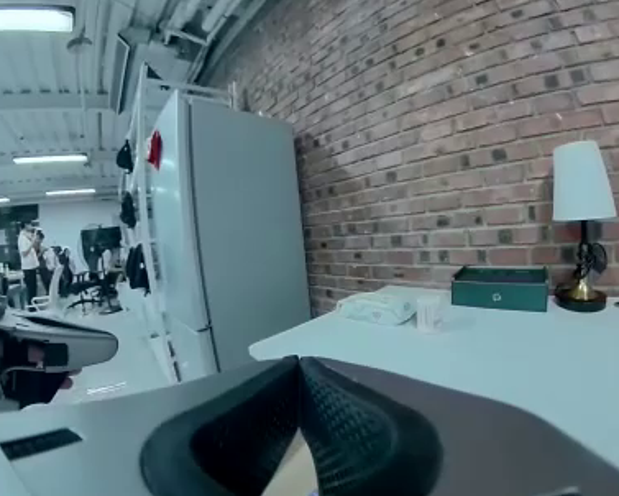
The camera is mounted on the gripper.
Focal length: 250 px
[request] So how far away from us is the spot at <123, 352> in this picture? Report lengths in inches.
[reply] The depth is 83.7 in.
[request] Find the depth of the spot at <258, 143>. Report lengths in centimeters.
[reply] Approximately 99.8 cm.
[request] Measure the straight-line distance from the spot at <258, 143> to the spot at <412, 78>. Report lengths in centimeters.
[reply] Roughly 67.2 cm in a straight line.
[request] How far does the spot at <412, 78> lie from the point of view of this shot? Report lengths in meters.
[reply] Approximately 0.763 m.
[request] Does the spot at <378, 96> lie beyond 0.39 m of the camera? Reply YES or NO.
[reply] YES
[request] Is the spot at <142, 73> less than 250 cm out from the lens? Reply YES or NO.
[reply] YES
